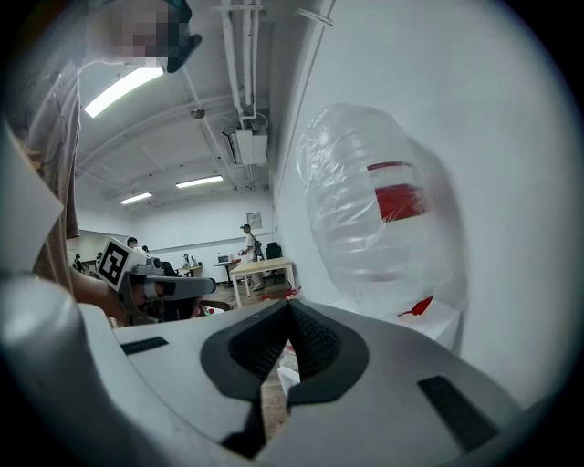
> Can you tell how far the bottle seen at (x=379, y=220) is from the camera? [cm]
19.9
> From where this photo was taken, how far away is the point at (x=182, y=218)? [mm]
4106
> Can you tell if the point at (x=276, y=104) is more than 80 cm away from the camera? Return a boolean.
true
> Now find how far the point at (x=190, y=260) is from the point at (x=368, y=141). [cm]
534.5
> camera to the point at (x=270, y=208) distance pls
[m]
4.678
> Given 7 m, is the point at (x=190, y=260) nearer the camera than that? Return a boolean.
true
